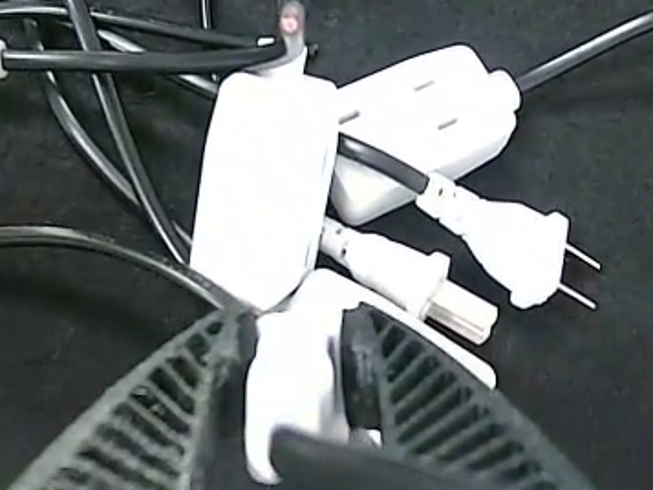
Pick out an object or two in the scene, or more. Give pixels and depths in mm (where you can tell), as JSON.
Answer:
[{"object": "white plug", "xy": [297, 383]}, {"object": "long white socket block", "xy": [267, 191], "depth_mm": 176}]

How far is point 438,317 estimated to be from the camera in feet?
0.63

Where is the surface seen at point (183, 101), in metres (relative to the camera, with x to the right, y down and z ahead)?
(-0.037, -0.038, 0.218)

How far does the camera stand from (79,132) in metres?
0.21

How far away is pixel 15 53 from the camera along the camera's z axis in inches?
7.99

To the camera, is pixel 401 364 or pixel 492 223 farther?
pixel 492 223

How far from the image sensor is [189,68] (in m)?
0.20

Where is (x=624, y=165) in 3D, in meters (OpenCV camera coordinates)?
(0.080, -0.021, 0.219)

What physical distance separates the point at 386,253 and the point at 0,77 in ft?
0.36

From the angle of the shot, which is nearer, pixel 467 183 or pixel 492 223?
pixel 492 223

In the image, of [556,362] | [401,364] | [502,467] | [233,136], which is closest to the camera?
[502,467]

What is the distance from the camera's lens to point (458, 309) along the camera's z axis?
0.621 ft

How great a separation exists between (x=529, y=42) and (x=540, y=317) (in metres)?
0.08

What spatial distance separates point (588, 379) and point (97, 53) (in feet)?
0.47

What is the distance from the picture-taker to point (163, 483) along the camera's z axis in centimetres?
9.5

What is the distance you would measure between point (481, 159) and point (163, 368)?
0.12 metres

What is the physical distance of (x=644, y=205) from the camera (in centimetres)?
21.6

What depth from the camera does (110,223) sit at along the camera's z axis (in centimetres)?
20.7
